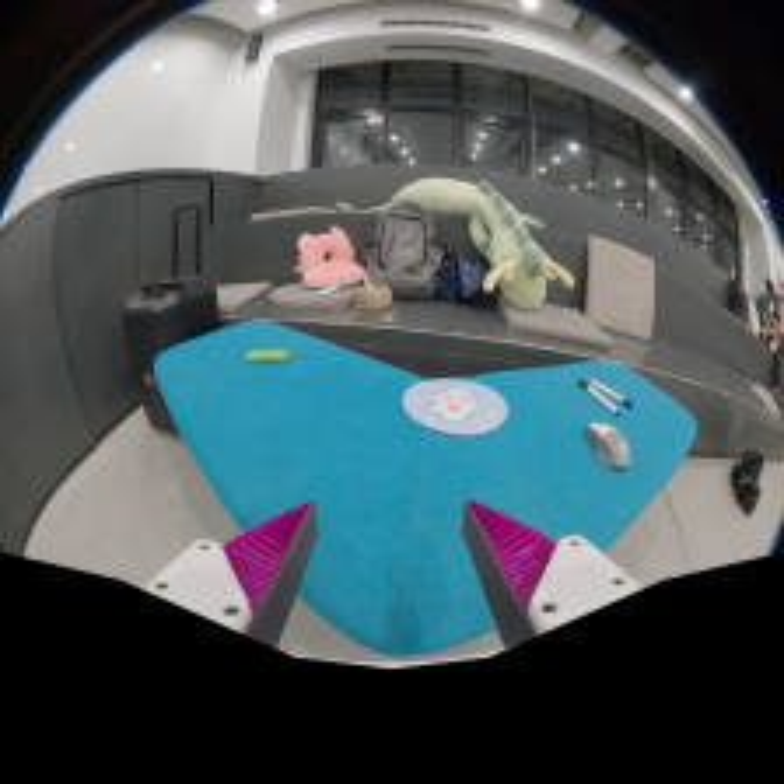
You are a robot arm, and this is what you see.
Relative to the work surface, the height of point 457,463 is 0.000 m.
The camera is 0.304 m above the work surface.
